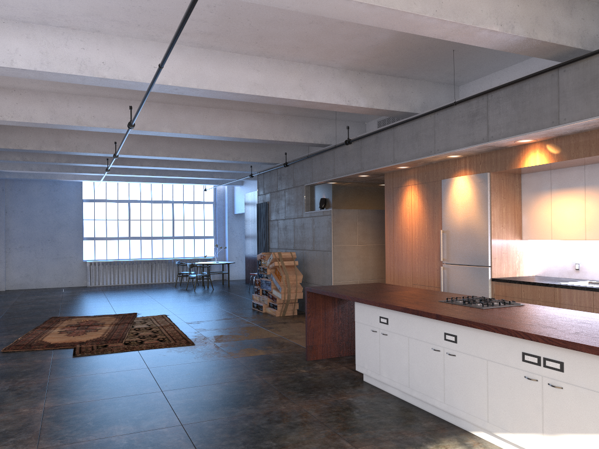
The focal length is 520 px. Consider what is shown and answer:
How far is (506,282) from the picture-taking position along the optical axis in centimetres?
658

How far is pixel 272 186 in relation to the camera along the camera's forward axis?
12.8m

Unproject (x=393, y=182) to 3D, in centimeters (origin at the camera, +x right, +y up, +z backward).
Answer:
(124, 92, -887)

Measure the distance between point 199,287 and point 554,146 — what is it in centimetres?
1294

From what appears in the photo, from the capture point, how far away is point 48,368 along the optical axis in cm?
651

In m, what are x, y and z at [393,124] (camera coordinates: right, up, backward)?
(1.11, 1.72, -7.99)

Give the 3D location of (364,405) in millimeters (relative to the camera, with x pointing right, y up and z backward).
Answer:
(414, -1623, -4954)

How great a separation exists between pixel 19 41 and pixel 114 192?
43.8 ft

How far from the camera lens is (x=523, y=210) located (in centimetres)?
703

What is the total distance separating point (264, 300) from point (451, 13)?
7.81 m

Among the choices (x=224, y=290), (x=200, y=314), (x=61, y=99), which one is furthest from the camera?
(x=224, y=290)

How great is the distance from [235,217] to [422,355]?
15607mm

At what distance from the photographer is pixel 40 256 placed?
1717 cm

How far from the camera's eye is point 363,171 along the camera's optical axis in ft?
29.0

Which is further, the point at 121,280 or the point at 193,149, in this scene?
the point at 121,280

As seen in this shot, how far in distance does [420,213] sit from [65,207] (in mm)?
13825

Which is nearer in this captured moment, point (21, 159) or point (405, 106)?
point (405, 106)

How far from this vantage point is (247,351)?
289 inches

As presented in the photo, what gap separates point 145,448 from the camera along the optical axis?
13.2 feet

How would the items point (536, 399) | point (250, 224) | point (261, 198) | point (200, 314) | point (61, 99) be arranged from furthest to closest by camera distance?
point (250, 224)
point (261, 198)
point (200, 314)
point (61, 99)
point (536, 399)

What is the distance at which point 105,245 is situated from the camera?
59.5 ft

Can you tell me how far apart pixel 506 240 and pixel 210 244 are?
47.5 feet

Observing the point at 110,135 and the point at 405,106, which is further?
the point at 110,135
